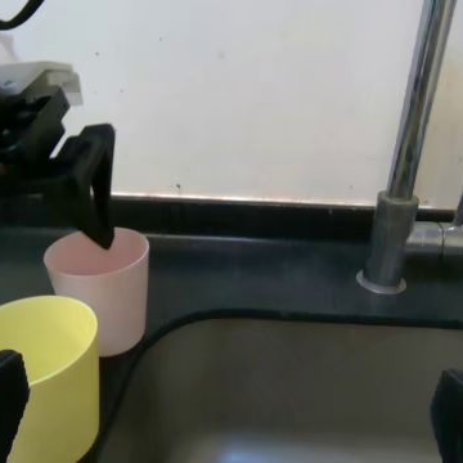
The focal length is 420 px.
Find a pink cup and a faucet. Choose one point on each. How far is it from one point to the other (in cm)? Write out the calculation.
Pink cup: pixel (118, 278), depth: about 29.9 cm
Faucet: pixel (401, 236), depth: about 39.4 cm
Difference across the image: about 24.2 cm
Depth difference = 39.4 - 29.9 = 9.5 cm
Straight-line distance = sqrt(difference across the image^2 + depth difference^2) = sqrt(24.2^2 + 9.5^2) = 26.0 cm
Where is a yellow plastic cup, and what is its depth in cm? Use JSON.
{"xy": [44, 326], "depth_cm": 26.7}
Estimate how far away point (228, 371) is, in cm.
35.1
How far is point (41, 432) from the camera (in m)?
0.22
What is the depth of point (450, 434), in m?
0.09
